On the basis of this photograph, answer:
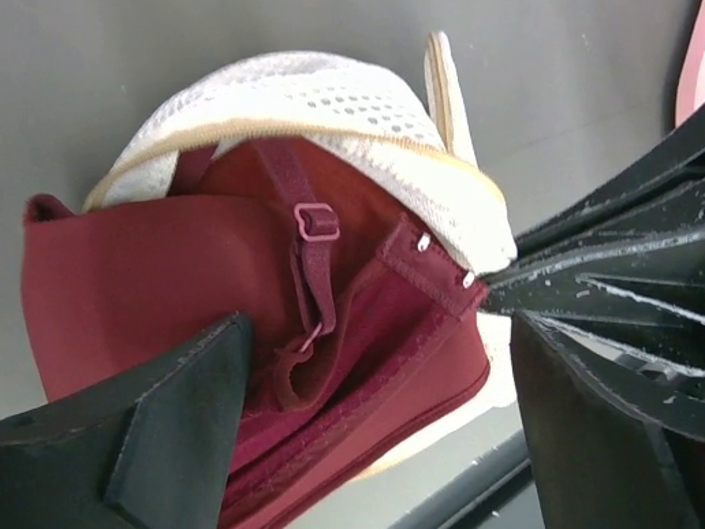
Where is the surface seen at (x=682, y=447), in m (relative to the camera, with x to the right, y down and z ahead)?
(0.039, 0.022, 0.062)

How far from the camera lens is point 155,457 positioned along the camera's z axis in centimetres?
9.0

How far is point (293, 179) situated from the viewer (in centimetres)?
15.4

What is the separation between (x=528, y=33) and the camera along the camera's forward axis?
1.144ft

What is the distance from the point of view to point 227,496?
0.541 feet

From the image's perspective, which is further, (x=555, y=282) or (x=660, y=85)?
(x=660, y=85)

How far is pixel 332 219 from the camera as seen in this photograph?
0.492ft

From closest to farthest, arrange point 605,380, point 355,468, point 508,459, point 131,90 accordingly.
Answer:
1. point 605,380
2. point 355,468
3. point 131,90
4. point 508,459

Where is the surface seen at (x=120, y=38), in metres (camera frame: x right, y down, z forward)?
(-0.101, -0.099, 0.235)

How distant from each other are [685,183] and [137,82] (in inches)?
8.61

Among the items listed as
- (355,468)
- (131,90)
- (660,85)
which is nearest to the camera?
(355,468)

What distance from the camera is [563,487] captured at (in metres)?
0.10

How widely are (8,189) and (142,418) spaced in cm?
17.9

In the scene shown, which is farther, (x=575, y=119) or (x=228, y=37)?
(x=575, y=119)

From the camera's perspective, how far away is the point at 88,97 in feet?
0.75

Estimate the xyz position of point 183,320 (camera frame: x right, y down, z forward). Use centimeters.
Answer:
(-4.8, 1.6, 15.5)

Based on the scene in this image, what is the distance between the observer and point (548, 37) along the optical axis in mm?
358

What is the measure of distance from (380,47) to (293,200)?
17.9 cm

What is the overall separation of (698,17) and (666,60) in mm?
46

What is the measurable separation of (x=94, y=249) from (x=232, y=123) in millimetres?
56

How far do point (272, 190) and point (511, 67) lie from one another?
24.7 cm

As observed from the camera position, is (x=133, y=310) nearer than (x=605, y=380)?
No

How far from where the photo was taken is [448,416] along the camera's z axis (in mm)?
191
